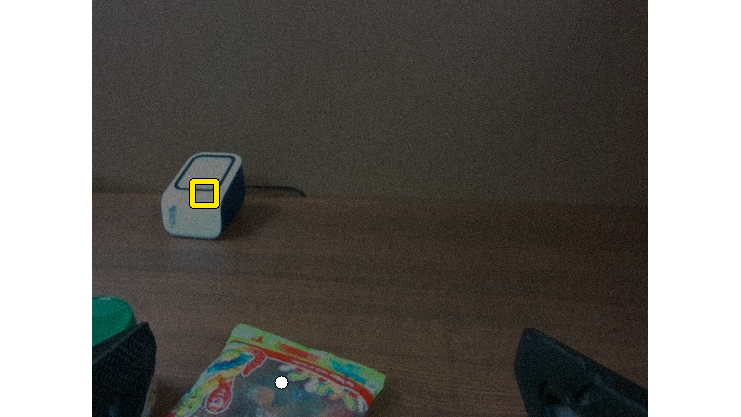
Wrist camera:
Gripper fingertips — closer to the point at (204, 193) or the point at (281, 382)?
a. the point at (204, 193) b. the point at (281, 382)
b.
